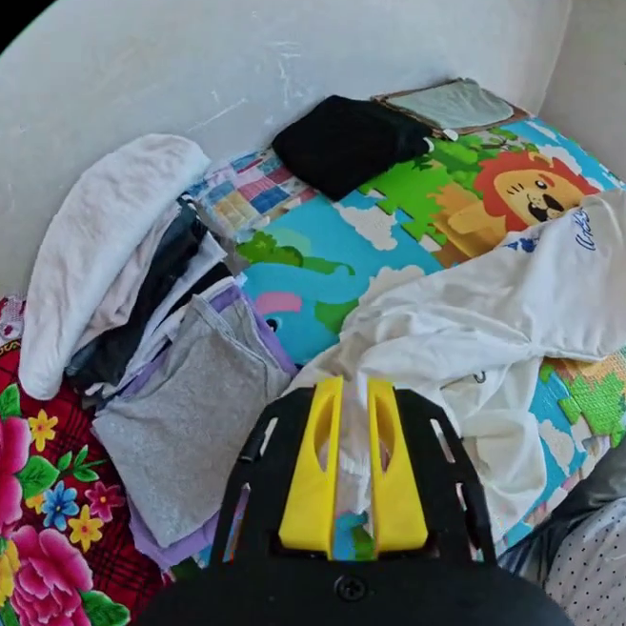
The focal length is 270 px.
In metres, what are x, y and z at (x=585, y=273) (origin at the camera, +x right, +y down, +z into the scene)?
(0.469, -0.104, 0.320)

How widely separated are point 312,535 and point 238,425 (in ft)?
0.995

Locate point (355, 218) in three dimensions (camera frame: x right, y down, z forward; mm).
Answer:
(77, -183, 507)

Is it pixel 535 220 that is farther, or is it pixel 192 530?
pixel 535 220

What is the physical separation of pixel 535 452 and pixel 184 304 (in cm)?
56.5

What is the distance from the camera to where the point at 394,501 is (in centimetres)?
5.7

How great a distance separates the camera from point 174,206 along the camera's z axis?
1.184ft

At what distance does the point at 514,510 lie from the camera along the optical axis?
0.736 feet

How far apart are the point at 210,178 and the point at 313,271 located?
469 mm

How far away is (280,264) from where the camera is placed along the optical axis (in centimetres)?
49.9

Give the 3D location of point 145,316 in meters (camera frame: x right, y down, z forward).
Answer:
(-0.270, -0.006, 0.397)

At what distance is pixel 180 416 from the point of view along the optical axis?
14.02 inches

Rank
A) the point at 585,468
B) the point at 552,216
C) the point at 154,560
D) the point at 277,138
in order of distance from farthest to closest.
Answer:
the point at 277,138
the point at 552,216
the point at 154,560
the point at 585,468

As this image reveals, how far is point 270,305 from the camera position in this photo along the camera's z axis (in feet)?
1.528

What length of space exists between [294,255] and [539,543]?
841mm

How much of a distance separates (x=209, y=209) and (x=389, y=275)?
48.1 cm

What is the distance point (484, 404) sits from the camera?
0.950ft

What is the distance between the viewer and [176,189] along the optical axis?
1.115 feet

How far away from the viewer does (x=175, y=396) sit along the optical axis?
0.367 m

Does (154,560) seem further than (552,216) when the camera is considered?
No

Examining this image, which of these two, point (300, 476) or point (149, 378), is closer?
point (300, 476)

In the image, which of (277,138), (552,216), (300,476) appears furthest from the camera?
(277,138)

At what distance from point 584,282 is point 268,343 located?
540 millimetres
